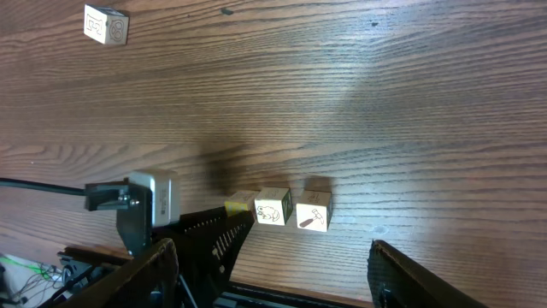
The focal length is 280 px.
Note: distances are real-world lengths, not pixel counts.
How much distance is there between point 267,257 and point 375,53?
0.265 m

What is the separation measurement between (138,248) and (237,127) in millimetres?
150

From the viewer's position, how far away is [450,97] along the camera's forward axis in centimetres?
22.1

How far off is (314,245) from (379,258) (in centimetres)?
24.7

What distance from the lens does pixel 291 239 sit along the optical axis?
0.329 metres

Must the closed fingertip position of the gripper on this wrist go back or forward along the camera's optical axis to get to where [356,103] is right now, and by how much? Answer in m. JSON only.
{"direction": "forward", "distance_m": 0.154}

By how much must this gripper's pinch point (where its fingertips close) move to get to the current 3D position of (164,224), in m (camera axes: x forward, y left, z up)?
(0.119, 0.082, -0.021)

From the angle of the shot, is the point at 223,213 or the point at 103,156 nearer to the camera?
the point at 223,213

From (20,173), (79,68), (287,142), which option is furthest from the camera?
(20,173)

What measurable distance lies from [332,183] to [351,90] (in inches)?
3.76

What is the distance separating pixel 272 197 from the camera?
28.9cm

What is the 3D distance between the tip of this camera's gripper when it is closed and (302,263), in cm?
26.4

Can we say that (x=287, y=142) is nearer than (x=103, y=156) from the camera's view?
Yes

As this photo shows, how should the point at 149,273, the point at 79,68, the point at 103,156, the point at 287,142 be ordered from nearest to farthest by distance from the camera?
the point at 149,273 → the point at 287,142 → the point at 79,68 → the point at 103,156

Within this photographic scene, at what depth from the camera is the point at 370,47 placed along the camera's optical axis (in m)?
0.229

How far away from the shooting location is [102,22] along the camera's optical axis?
281 mm

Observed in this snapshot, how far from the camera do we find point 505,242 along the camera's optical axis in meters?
0.243

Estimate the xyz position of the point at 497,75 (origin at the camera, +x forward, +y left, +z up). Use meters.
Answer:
(0.205, -0.169, 0.058)

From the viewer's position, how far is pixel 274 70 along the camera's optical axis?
0.872 feet

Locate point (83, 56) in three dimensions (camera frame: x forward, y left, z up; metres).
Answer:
(0.348, 0.238, 0.121)

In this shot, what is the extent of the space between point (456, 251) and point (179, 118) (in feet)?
1.058

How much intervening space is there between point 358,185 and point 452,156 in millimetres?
84

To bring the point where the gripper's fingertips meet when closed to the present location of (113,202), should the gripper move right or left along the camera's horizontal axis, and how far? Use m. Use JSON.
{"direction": "left", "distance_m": 0.121}

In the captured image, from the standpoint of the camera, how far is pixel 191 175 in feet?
1.154

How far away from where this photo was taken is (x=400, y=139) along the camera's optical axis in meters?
0.246

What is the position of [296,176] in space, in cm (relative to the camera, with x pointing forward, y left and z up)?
(29.7, -2.7, -2.5)

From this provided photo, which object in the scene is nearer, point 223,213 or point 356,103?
point 356,103
